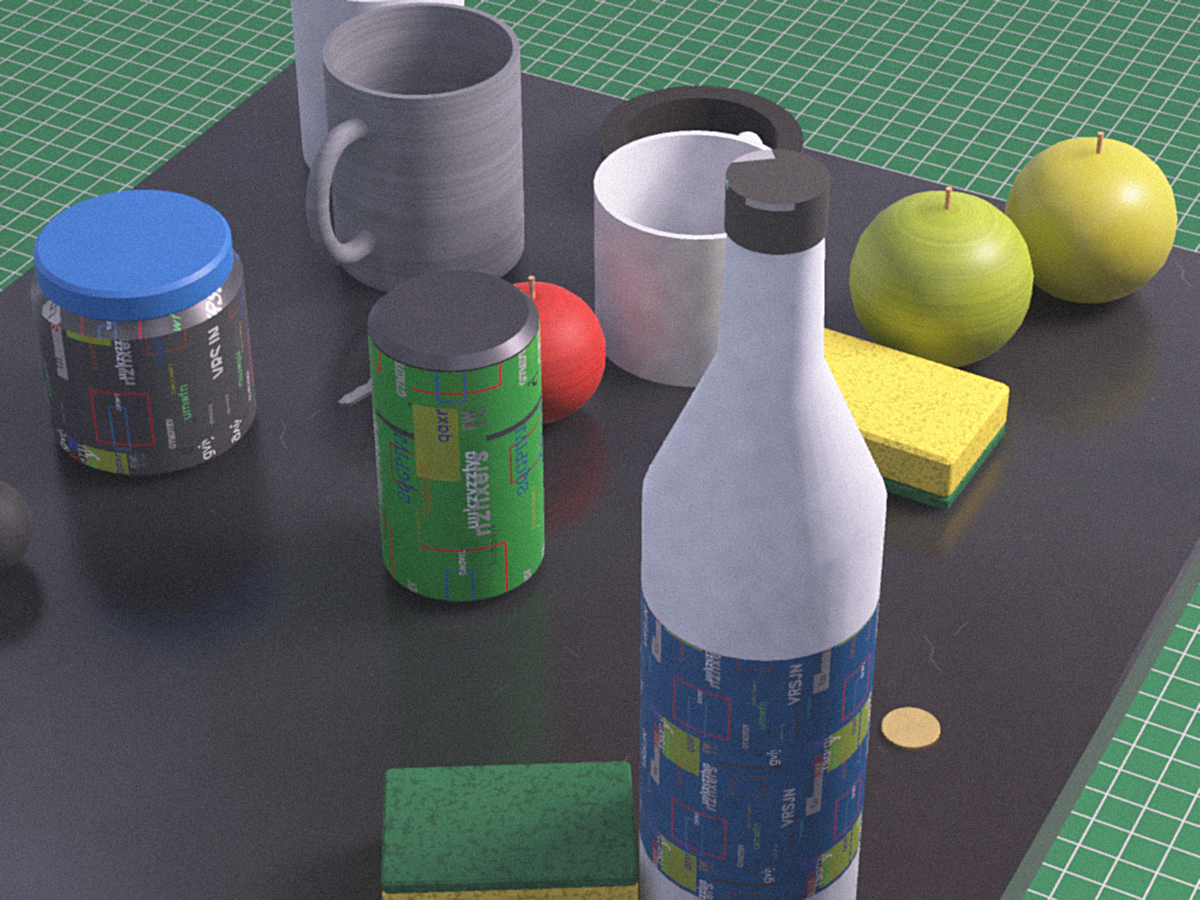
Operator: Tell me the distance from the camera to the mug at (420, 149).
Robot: Maybe 48 in.
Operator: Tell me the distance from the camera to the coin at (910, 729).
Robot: Maybe 40 in.
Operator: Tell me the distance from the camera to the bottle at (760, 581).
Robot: Maybe 32 in.
